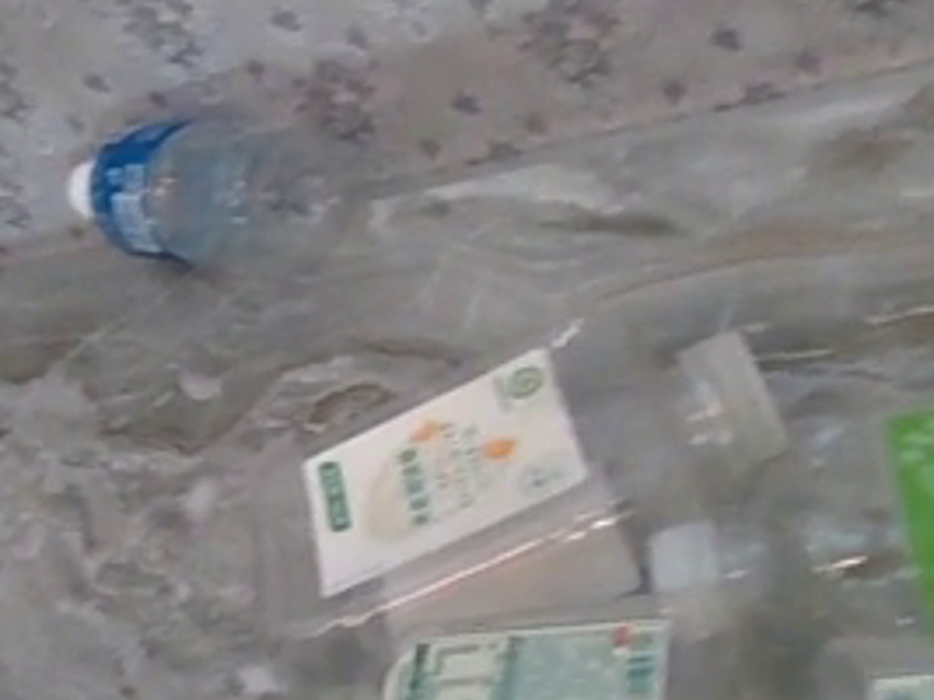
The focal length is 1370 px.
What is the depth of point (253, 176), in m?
0.625
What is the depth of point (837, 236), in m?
0.459
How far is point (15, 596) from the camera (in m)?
0.590
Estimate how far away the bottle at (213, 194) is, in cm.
63.2
